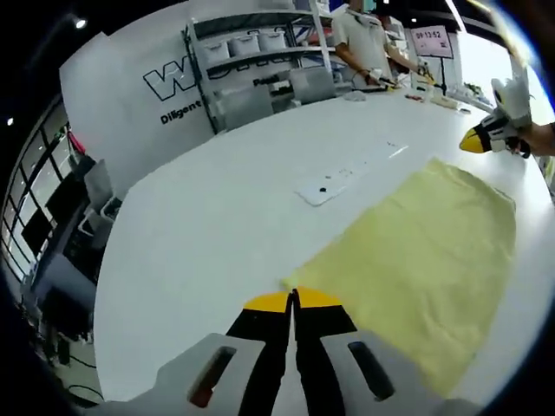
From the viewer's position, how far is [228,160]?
444 mm

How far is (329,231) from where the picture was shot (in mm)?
209

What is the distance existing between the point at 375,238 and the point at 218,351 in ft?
0.59

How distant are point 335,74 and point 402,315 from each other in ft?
10.79

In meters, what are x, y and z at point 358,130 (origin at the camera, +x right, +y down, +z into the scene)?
(0.203, -0.205, 0.429)

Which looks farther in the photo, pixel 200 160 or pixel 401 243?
pixel 200 160

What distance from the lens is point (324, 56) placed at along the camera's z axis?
168.0 centimetres

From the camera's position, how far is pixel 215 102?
56.35 inches

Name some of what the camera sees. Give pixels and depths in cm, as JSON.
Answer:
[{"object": "pale yellow cloth garment", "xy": [416, 251], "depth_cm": 15.2}, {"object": "white table", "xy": [218, 225], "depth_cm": 26.1}]

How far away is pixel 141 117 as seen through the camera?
58.65 inches

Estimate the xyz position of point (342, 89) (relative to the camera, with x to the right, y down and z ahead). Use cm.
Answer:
(80.6, -156.0, 198.0)

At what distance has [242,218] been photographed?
0.857 ft

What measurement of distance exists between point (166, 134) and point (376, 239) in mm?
2388

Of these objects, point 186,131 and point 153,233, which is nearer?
point 153,233

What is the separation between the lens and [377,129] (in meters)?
0.41

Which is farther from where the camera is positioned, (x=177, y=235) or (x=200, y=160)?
(x=200, y=160)

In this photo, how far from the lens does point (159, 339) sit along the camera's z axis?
5.26 inches

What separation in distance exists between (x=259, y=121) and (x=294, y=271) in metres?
0.68
